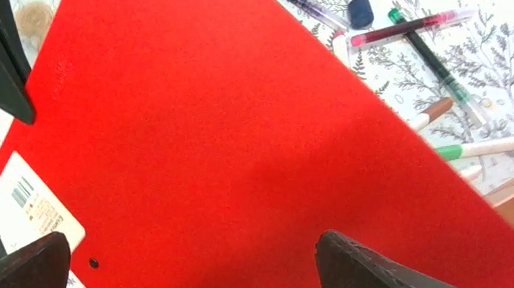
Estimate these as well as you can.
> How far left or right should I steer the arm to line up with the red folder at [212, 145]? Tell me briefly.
Close to 0.4 inches right.
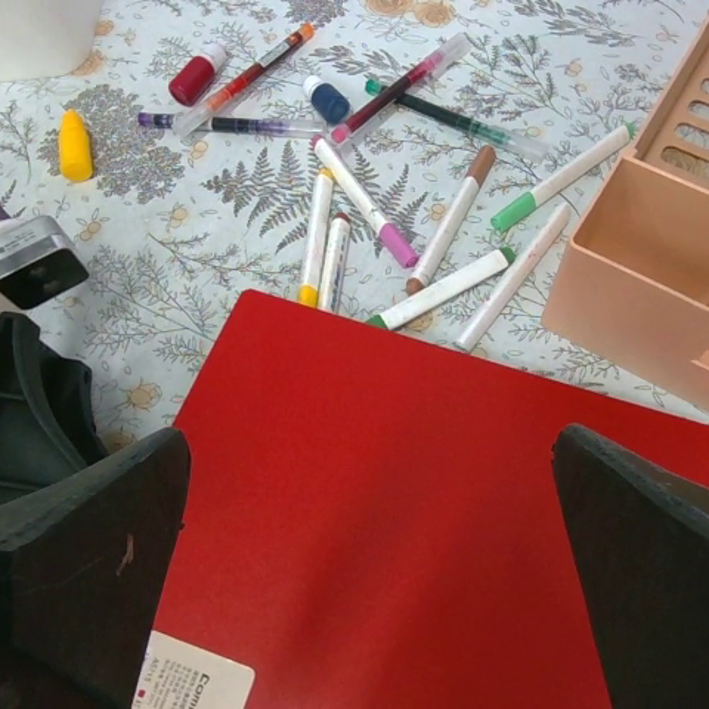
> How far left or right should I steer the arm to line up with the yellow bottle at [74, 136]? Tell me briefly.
Close to 8.4 inches left.
